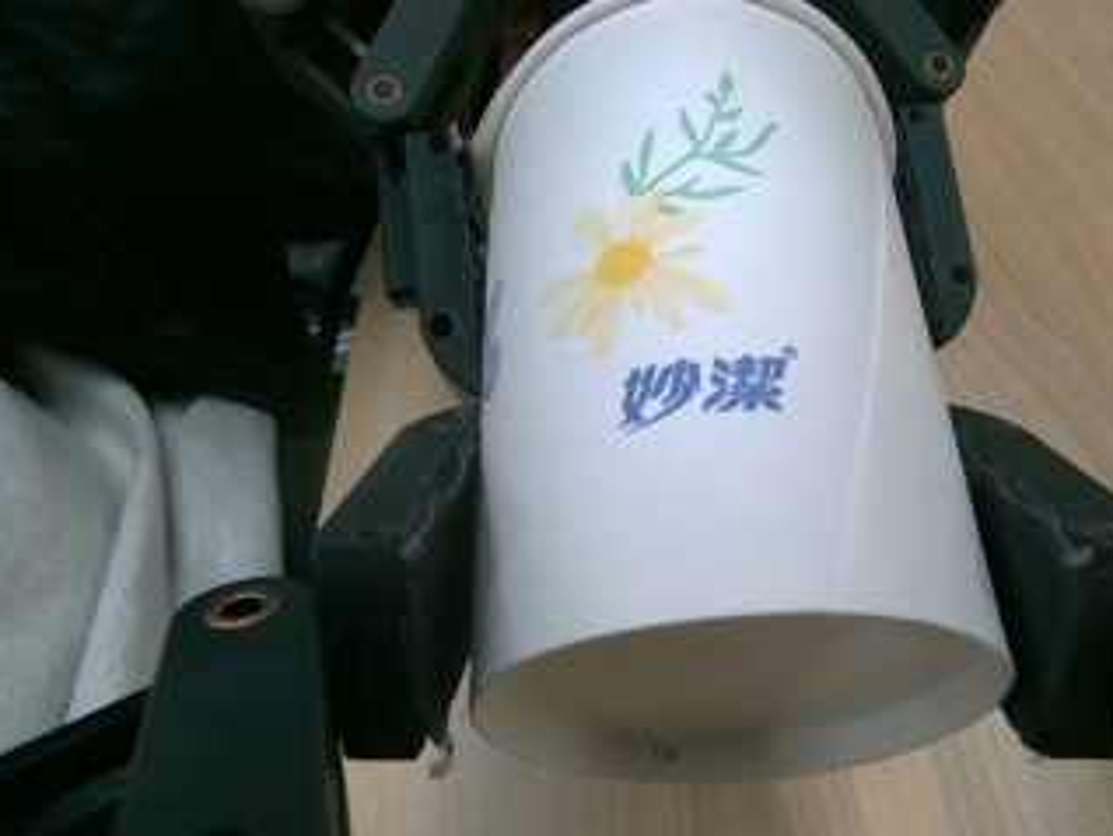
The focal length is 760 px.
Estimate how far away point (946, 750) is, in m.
0.176
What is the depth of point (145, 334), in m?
0.320
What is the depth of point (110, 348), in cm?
31.0
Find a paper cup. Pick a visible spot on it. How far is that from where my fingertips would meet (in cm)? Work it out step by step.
Where the fingertips would meet: at (702, 463), depth ≈ 11.2 cm
Paper cup: at (740, 627), depth ≈ 6.2 cm
Forward = object depth - fingertip depth = 6.2 - 11.2 = -5.0 cm
Right of the fingertips ≈ -0.1 cm
Down from the fingertips ≈ 1.0 cm
Straight-line distance = √(forward² + right² + down²) = √((-5.0)² + (-0.1)² + 1.0²) = 5.1 cm
